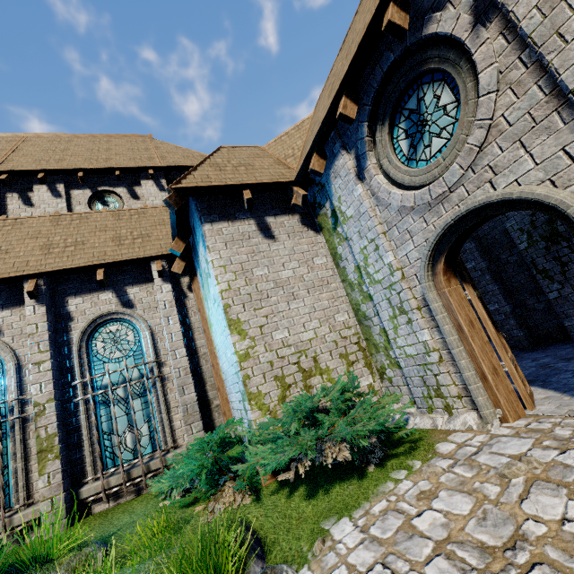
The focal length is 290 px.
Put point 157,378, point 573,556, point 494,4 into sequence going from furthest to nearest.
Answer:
1. point 157,378
2. point 494,4
3. point 573,556

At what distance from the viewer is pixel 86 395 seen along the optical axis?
723 centimetres

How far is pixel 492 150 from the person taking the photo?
3492mm

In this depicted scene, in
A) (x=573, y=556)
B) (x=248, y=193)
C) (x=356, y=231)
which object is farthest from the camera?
(x=248, y=193)

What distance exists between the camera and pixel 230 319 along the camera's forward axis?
6012 mm

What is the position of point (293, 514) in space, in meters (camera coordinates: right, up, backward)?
(0.10, -3.28, -4.14)

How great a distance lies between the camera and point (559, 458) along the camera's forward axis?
9.48 feet

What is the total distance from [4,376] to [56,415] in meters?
1.76

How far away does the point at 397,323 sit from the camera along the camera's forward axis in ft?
17.6

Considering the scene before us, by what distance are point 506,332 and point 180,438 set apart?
9.96 meters

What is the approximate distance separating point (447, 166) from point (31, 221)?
39.5 feet

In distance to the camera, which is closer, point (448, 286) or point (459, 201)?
point (459, 201)

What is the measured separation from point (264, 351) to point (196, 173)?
4.59m

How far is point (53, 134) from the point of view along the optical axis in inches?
618

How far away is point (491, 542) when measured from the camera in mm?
2434

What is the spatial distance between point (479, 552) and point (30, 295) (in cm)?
945

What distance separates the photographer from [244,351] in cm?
586

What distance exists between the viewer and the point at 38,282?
7.42 meters

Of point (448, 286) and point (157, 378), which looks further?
point (157, 378)

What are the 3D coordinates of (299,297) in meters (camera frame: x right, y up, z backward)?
(0.28, -0.24, -6.68)

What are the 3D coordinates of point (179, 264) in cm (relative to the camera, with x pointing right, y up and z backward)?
(-321, 68, -859)

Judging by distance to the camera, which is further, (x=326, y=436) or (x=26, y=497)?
(x=26, y=497)

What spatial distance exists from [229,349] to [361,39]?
594cm
